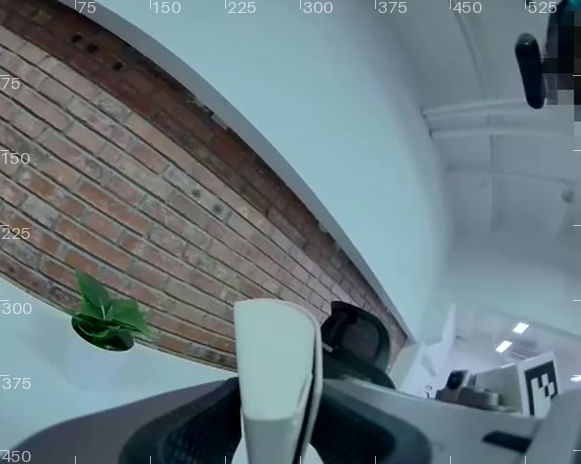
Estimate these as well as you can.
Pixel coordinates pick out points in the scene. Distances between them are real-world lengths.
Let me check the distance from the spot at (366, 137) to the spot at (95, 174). It comes to 42.6 inches.
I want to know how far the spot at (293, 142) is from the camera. The spot at (293, 142) sits about 28.0 inches away.
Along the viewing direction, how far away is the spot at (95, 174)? It's about 17.8 inches away.
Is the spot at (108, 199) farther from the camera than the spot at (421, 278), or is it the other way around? I think the spot at (421, 278).
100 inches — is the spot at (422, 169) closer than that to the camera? Yes
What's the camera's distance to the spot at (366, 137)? Roughly 39.0 inches from the viewpoint.
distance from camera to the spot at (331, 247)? Roughly 42.3 inches.
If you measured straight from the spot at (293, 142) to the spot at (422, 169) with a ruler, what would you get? Just about 51.3 inches.
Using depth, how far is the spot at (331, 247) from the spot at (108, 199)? I'd say 37.6 inches.
